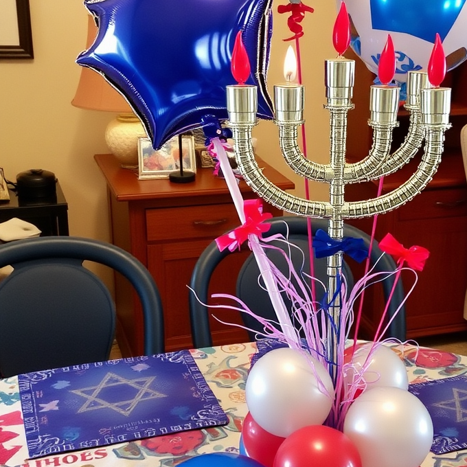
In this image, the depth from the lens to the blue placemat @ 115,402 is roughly 275 cm.
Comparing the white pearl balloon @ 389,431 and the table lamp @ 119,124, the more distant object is the table lamp.
